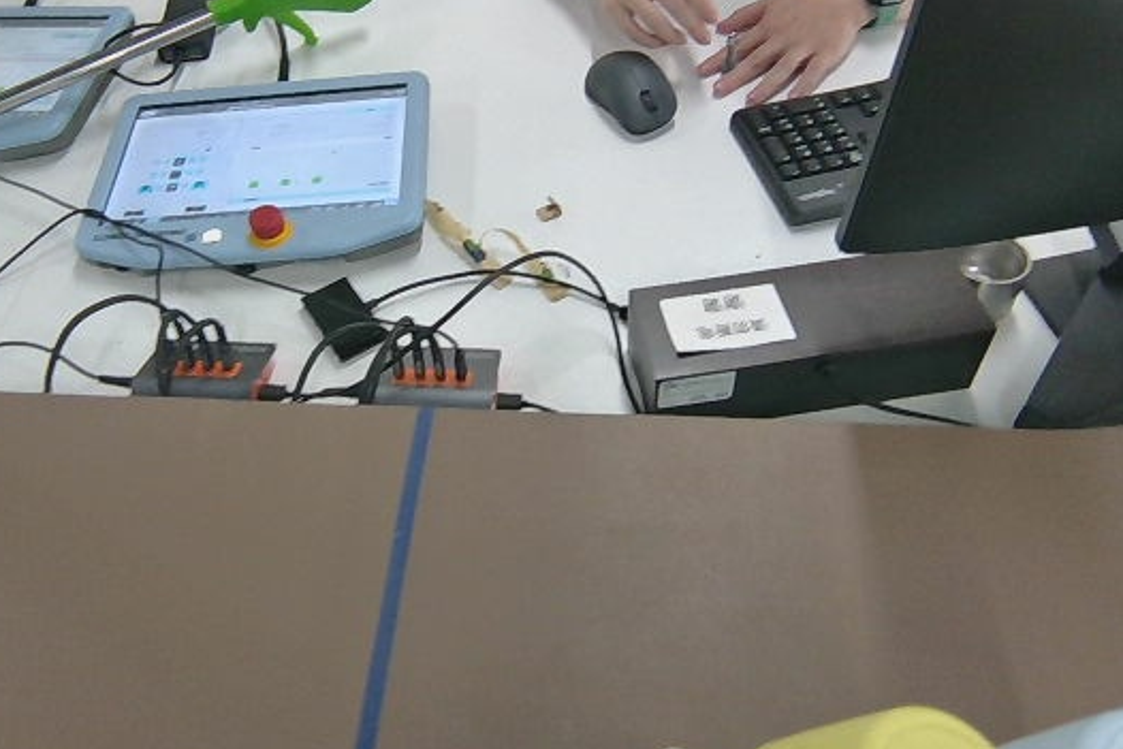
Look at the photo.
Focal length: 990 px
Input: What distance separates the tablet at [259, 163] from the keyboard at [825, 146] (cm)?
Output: 48.9
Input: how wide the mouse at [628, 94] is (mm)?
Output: 64
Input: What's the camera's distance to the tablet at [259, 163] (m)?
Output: 0.872
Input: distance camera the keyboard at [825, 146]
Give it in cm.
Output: 83.8
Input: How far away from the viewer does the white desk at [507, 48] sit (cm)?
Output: 100.0
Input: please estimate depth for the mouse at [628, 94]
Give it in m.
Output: 0.893
